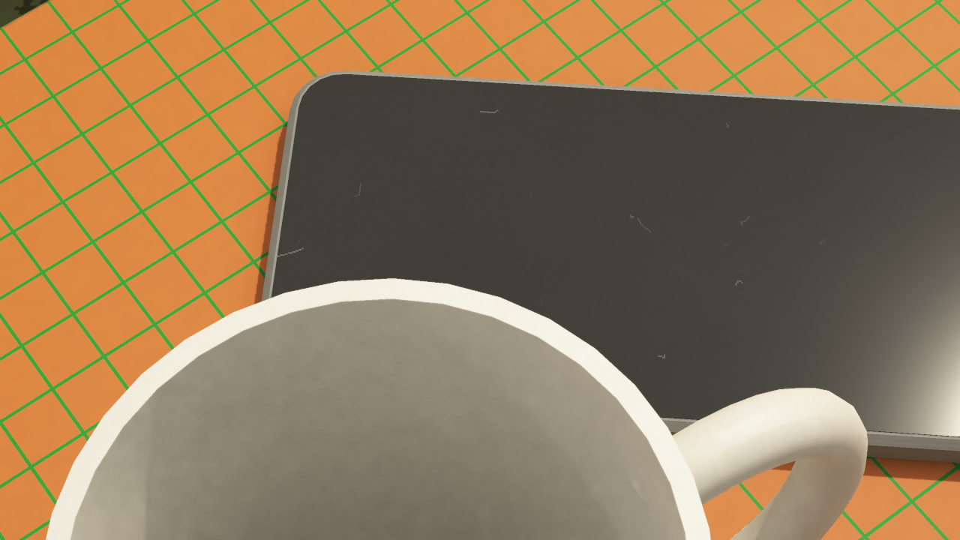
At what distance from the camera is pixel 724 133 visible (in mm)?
392

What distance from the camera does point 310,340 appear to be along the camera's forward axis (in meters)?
0.276

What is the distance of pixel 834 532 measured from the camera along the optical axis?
0.361 metres

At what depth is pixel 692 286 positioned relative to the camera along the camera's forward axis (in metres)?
0.376

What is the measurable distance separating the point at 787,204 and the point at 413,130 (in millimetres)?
72

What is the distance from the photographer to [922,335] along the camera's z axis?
371 millimetres

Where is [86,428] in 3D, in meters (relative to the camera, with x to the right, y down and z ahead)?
(-0.071, 0.029, 0.373)

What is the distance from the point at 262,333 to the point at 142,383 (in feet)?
0.056

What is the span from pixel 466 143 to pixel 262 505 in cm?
10.3

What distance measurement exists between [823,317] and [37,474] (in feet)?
0.473

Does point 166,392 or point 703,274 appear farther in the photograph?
point 703,274

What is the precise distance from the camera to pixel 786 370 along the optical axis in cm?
36.8

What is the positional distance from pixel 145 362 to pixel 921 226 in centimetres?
14.6

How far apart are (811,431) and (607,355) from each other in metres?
0.095

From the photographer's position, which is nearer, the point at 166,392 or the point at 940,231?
the point at 166,392

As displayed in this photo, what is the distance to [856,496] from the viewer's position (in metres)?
0.365

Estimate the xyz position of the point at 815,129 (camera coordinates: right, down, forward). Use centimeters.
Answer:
(6.4, -2.7, 39.2)

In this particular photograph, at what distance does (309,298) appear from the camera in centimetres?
26.9

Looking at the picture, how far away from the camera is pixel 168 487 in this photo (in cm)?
28.4

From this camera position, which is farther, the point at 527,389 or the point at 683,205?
the point at 683,205

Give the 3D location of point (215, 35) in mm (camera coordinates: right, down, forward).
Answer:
(-53, -47, 414)
